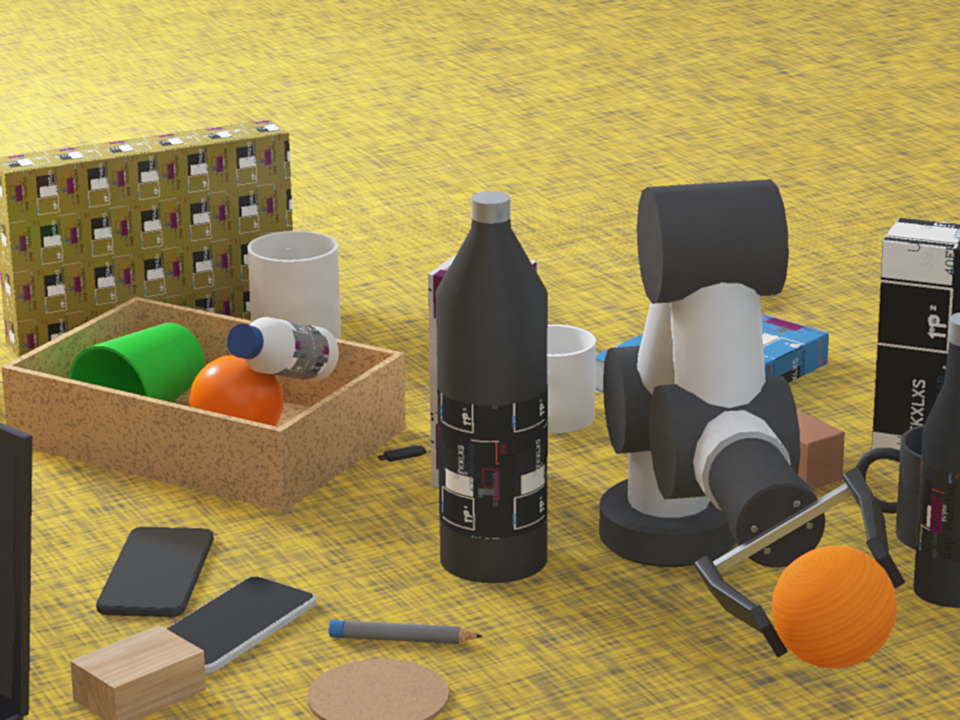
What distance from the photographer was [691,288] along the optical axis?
6.160 ft

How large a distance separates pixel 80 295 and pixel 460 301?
25.60 inches

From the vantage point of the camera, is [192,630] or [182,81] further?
[182,81]

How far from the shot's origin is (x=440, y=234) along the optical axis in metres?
2.833

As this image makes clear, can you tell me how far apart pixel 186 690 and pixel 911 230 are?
775 millimetres

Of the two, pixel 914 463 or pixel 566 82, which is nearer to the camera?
pixel 914 463

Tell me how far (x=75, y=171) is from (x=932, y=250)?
82.3 centimetres

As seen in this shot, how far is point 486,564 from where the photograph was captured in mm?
2047

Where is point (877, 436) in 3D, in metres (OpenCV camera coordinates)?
(0.354, 0.068, 2.279)

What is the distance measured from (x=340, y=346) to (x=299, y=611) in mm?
397

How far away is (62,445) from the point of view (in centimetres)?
228.3

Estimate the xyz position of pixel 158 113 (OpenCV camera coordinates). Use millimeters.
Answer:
(-411, -315, 3274)

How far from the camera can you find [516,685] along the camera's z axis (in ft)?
6.231

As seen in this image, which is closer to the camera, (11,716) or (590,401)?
(11,716)

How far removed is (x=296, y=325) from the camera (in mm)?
2263

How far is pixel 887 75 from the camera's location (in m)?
3.407

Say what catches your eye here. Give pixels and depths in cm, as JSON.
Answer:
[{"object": "phone", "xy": [155, 572], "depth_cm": 205.7}, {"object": "box", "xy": [137, 225], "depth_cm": 250.3}]

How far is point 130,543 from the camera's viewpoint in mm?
2107
